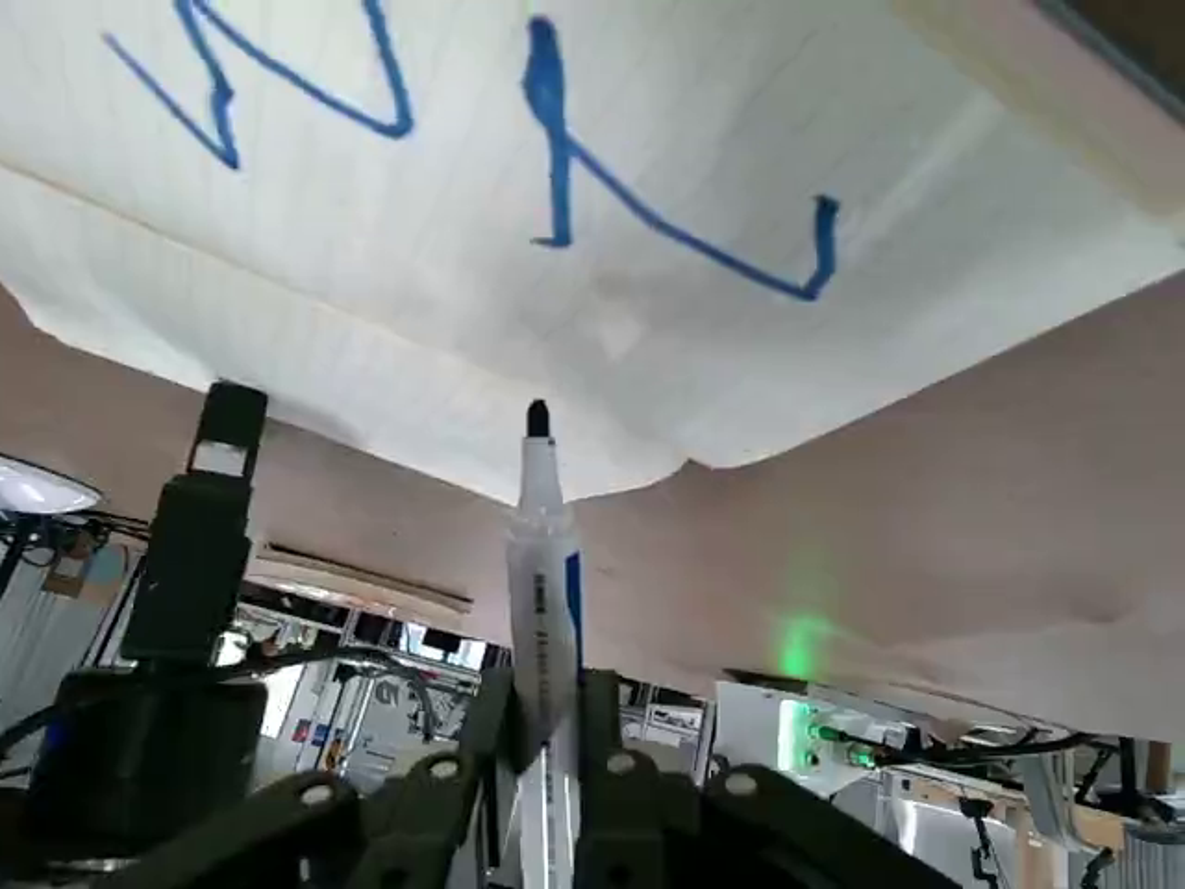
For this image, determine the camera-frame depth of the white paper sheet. 126 millimetres.
